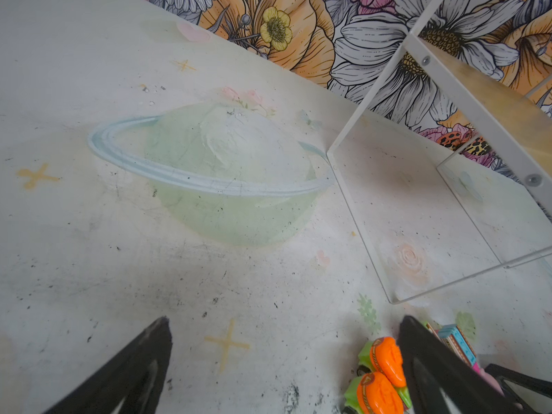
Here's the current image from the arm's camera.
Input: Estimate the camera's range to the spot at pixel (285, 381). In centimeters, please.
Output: The z-distance from the camera to the spot at pixel (285, 381) is 17.5 centimetres.
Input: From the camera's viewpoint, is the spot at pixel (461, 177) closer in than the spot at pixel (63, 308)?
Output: no
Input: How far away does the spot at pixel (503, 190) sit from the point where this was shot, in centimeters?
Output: In camera coordinates, the spot at pixel (503, 190) has a depth of 55.3 centimetres.
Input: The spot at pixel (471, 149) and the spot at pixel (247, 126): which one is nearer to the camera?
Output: Comparing the spot at pixel (471, 149) and the spot at pixel (247, 126), the smaller distance from the camera belongs to the spot at pixel (247, 126).
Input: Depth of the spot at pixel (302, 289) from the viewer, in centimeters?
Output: Relative to the camera, the spot at pixel (302, 289) sits at a depth of 21.7 centimetres.
